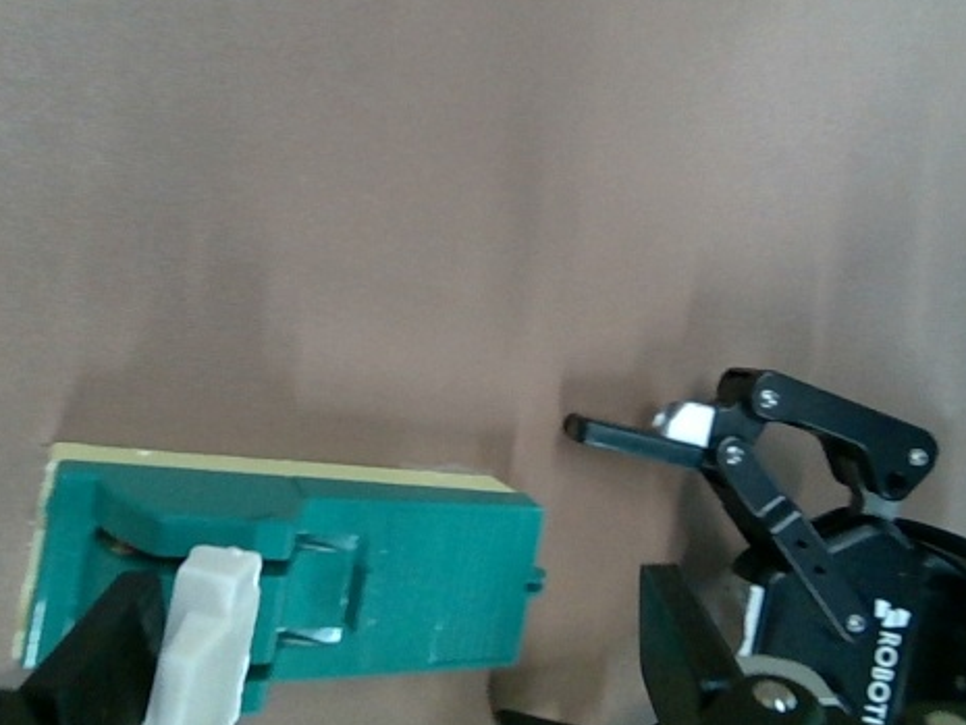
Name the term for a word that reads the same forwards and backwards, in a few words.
A palindrome
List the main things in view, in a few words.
Green plastic fixture, white plastic piece, black robot gripper, brownish surface
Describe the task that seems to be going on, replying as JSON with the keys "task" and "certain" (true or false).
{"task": "manipulating or working on a green plastic fixture with robot grippers", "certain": false}
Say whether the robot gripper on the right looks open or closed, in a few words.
Can't tell; partly out of view
Vertically, in the tool's frame, how far is it from the tool tip's line to the green block at x=393, y=584? I need it in cm.
down by 1.2 centimetres
